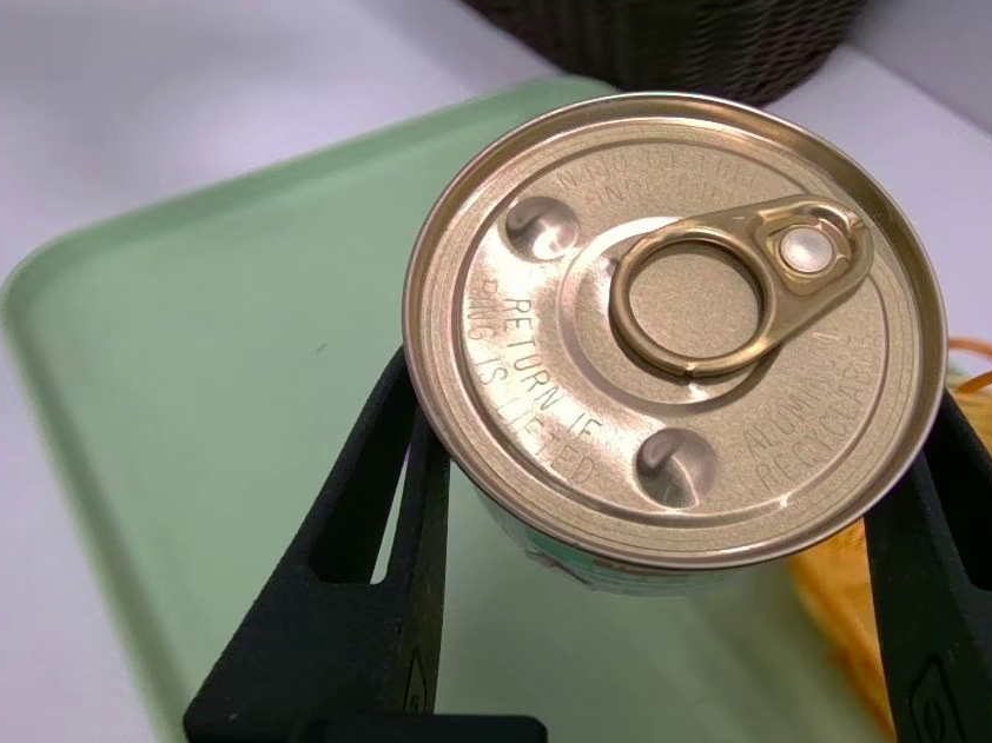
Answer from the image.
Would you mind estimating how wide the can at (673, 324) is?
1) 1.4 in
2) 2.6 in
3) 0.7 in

2) 2.6 in

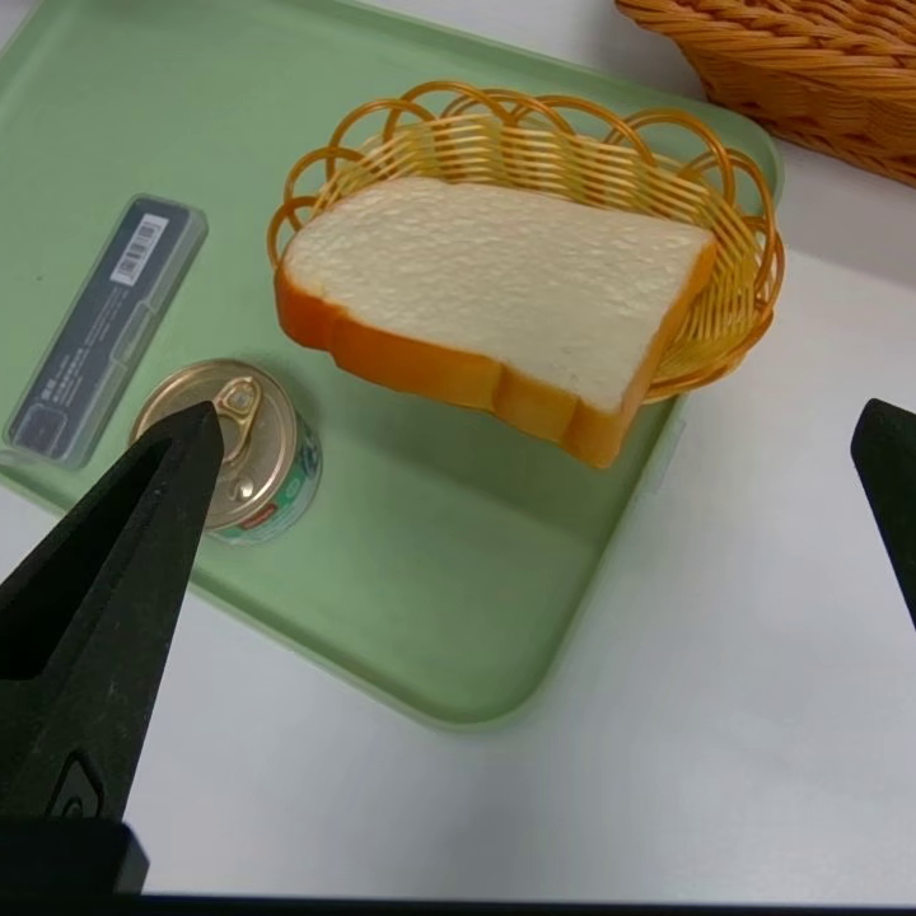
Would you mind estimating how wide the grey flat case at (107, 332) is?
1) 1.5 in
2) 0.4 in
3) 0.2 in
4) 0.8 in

1) 1.5 in

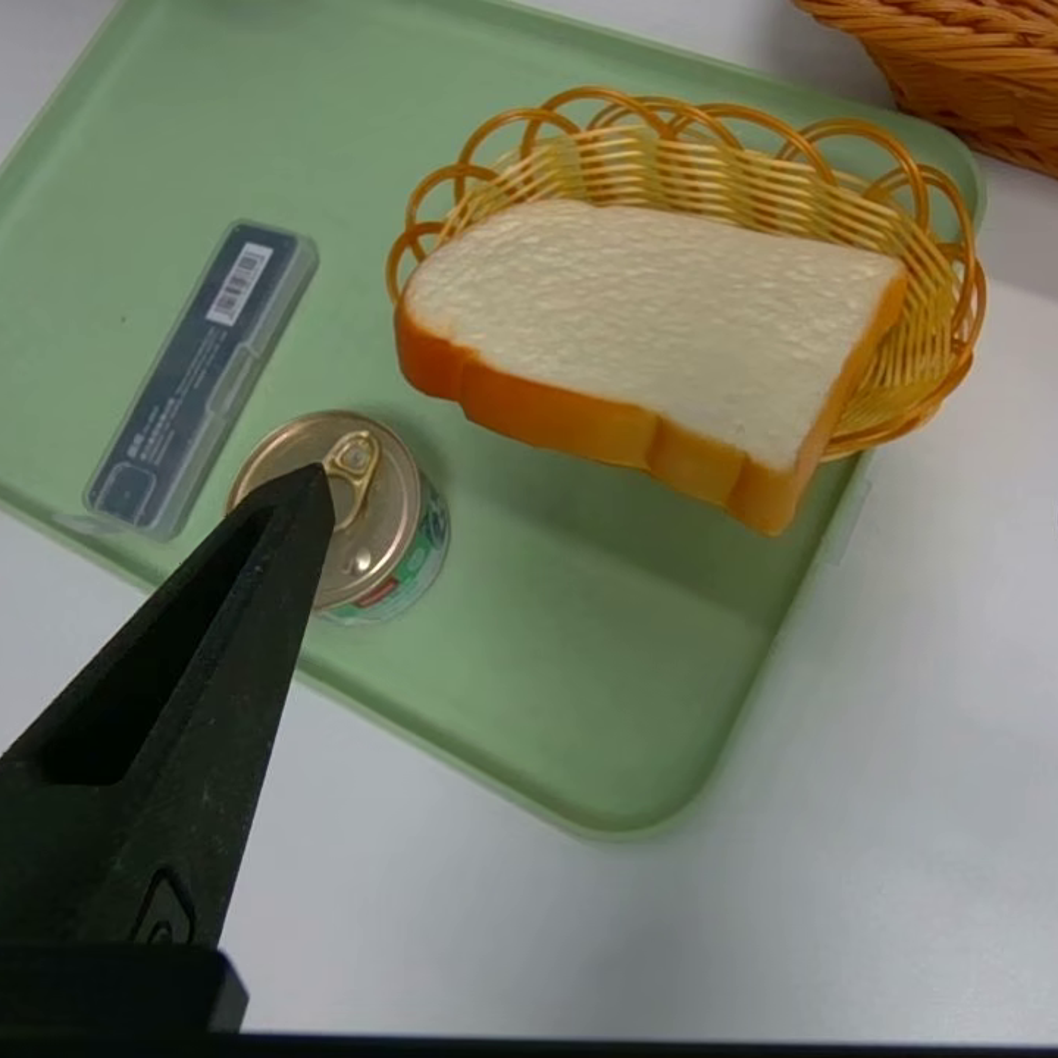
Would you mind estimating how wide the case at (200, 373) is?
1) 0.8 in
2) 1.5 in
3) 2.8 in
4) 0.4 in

2) 1.5 in

